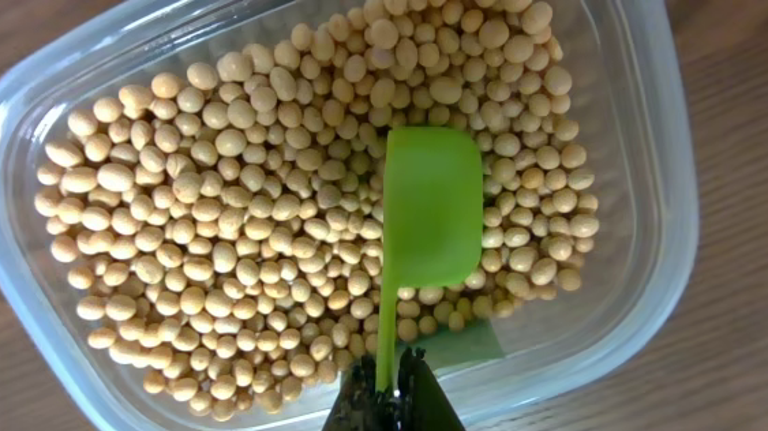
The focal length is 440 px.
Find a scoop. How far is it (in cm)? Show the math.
Location: (433, 175)
Edges: (383, 258), (476, 262)
Size in the image = sqrt((476 - 383)^2 + (262 - 258)^2) = 93 px
True size: about 2.1 cm
Depth = focal length * true size / size in the image = 440 * 2.1 / 93 = 9.9 cm
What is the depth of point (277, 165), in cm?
11.6
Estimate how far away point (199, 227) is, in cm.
11.6
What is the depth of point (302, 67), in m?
0.110
